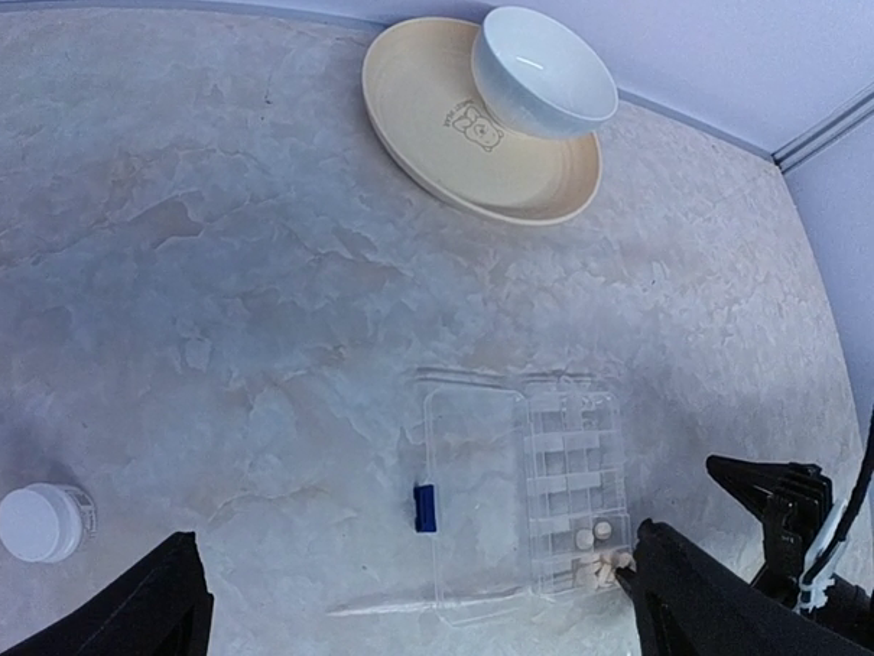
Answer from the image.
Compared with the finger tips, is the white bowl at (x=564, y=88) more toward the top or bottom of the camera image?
Top

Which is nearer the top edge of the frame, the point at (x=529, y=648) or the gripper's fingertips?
The gripper's fingertips

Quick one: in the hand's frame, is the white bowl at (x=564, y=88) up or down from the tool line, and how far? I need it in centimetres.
Up by 8.3 cm

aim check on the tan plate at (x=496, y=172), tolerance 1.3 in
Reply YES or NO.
NO

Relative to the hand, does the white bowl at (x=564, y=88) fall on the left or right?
Right

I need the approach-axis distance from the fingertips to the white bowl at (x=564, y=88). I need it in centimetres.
~35.5 cm

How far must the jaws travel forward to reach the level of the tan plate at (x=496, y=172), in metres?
~0.305 m

